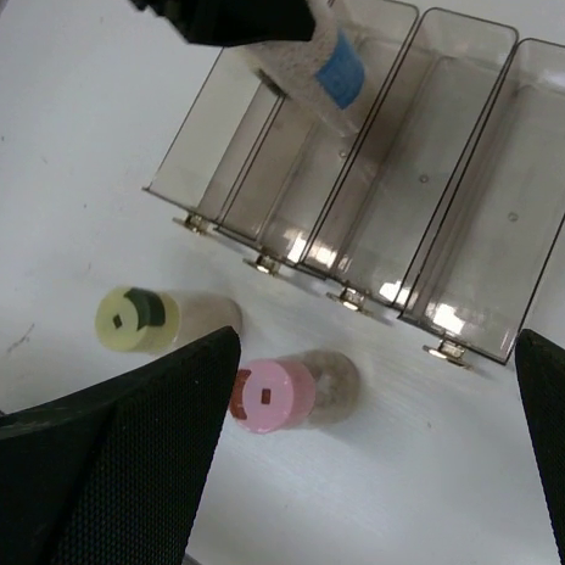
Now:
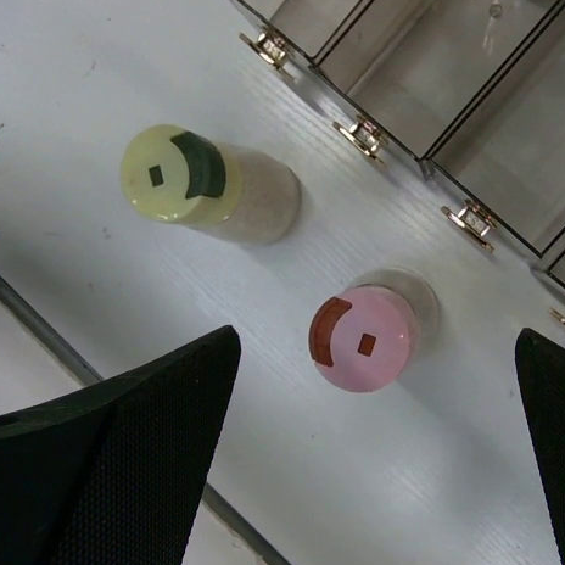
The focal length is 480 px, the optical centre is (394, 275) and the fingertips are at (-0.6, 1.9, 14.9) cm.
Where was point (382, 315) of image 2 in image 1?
[272, 373]
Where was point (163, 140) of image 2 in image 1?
[119, 298]
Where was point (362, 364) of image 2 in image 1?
[265, 411]
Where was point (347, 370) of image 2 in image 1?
[257, 418]
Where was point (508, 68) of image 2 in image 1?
[340, 186]
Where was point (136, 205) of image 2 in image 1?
[108, 344]
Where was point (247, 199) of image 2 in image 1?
[188, 323]
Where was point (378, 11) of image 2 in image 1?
[257, 175]
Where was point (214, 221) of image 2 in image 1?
[165, 343]
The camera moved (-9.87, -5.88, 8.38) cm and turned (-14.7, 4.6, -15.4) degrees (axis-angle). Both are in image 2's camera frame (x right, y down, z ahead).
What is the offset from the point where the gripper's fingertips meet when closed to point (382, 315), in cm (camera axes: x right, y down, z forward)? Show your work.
In image 1: (272, 373)
Lens distortion: small
Corrected for the turn = (272, 373) rotated by (14.7, -4.6, 15.4) degrees = (226, 209)
Shift in x = 226 - 382 = -156 px
Pixels from centre = 226 - 394 = -168 px
Depth = (focal length * move right - pixels from centre * move ahead) / shift = (480 * (-9.87) - (-168) * 8.38) / (-156) = (-4737.6 - (-1407.84)) / (-156) = -3329.76 / (-156) = 21.3 cm
Right of the camera = (x - centre x) * depth / focal length = (382 - 394) * 21.3 / 480 = -0.5 cm
Down from the camera = (y - centre y) * depth / focal length = (315 - 275) * 21.3 / 480 = 1.8 cm
Offset = (right, down, depth) - fingertips = (-0.5, 1.8, 21.3) - (-0.6, 1.9, 14.9) = (0.1, -0.1, 6.4) cm
Would closing now pinch that exact spot? no
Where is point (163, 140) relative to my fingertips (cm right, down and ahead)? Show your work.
In image 1: (119, 298)
Lens distortion: small
Corrected for the turn = (119, 298) rotated by (14.7, -4.6, 15.4) degrees = (74, 85)
Shift in x = 74 - 163 = -89 px
Pixels from centre = 74 - 394 = -320 px
Depth = (focal length * move right - pixels from centre * move ahead) / shift = (480 * (-9.87) - (-320) * 8.38) / (-89) = (-4737.6 - (-2681.6)) / (-89) = -2056 / (-89) = 23.1 cm
Right of the camera = (x - centre x) * depth / focal length = (163 - 394) * 23.1 / 480 = -11.1 cm
Down from the camera = (y - centre y) * depth / focal length = (140 - 275) * 23.1 / 480 = -6.5 cm
Offset = (right, down, depth) - fingertips = (-11.1, -6.5, 23.1) - (-0.6, 1.9, 14.9) = (-10.5, -8.4, 8.2) cm
Would closing now pinch that exact spot? no
